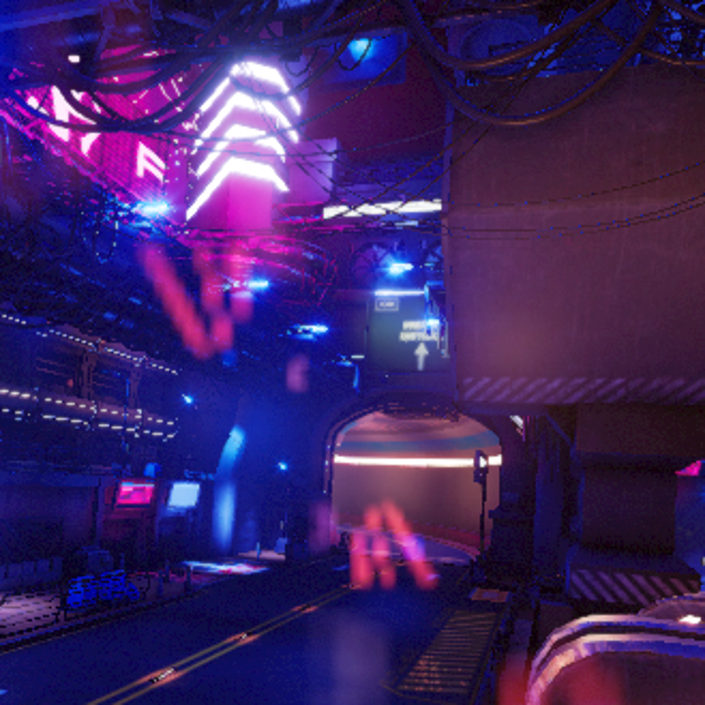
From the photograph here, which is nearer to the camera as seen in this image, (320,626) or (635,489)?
(635,489)

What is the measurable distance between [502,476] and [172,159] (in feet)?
100

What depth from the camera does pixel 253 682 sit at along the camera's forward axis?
16.8 m

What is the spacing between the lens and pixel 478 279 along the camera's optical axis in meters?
15.5

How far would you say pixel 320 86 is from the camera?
6433cm

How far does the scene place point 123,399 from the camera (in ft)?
147

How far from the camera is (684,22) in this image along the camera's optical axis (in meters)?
14.9

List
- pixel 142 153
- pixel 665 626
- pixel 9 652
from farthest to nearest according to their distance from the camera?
1. pixel 142 153
2. pixel 9 652
3. pixel 665 626

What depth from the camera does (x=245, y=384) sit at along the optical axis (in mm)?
37192

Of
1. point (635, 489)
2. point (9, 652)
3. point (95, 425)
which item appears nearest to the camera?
point (635, 489)

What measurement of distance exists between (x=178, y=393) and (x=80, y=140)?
18.7 metres

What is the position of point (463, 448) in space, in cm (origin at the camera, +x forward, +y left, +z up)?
(6797, -1082, -992)

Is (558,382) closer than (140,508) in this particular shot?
Yes

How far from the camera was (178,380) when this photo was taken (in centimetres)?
5013

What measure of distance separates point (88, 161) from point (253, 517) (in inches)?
951

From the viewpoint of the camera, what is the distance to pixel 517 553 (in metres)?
42.8

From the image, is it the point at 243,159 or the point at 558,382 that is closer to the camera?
the point at 558,382

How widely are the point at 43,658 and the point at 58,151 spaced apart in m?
26.2

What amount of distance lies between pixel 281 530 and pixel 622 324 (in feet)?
118

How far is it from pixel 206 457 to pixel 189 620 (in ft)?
83.4

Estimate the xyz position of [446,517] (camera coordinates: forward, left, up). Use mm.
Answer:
(71039, -9720, -17650)

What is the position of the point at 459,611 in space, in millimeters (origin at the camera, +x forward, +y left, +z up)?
(29394, -4676, -11560)

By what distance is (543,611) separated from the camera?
15370mm
